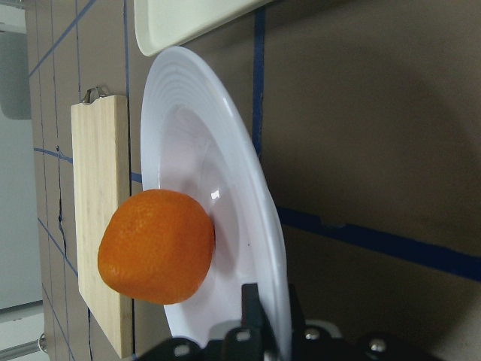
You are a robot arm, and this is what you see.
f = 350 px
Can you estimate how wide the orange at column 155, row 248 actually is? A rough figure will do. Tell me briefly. 65 mm wide.
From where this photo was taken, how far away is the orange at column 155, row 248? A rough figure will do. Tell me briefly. About 194 mm.
